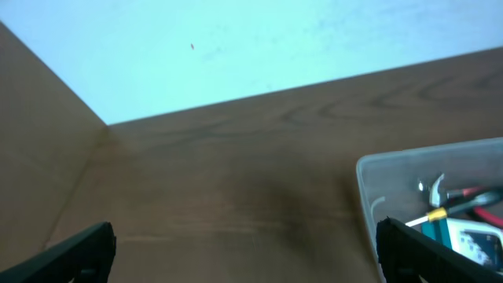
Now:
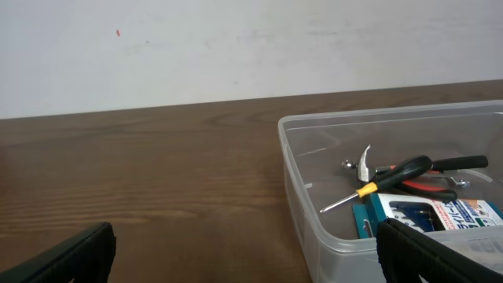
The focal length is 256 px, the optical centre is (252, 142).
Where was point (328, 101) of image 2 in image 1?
[403, 80]
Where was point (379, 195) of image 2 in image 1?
[447, 220]
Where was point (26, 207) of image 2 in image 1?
[170, 215]
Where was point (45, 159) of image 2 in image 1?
[164, 168]
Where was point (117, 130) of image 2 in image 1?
[207, 132]
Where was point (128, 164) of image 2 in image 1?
[227, 173]
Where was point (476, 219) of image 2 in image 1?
out of view
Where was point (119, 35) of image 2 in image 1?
[193, 48]
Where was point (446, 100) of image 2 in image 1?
out of view
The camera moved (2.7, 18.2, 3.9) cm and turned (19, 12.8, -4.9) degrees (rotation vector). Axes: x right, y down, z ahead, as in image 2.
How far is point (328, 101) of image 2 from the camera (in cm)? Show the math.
Same point in image 1: (403, 80)
Lens distortion: small
Corrected for the turn = (403, 80) rotated by (-19, -12.8, 4.9) degrees = (333, 177)
Parallax in y = 177 - 101 = 76 px
Pixels from centre = 177 - 142 = 35 px
Depth = (focal length · move down - pixels from centre · move ahead) / parallax = (256 · 18.2 - 35 · 3.9) / 76 = (4659.2 - 136.5) / 76 = 4522.7 / 76 = 59.5 cm
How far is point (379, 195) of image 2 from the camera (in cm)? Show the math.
Same point in image 1: (447, 220)
Lens distortion: small
Corrected for the turn = (447, 220) rotated by (-19, -12.8, 4.9) degrees = (382, 324)
Parallax in y = 324 - 195 = 129 px
Pixels from centre = 324 - 142 = 182 px
Depth = (focal length · move down - pixels from centre · move ahead) / parallax = (256 · 18.2 - 182 · 3.9) / 129 = (4659.2 - 709.8) / 129 = 3949.4 / 129 = 30.6 cm
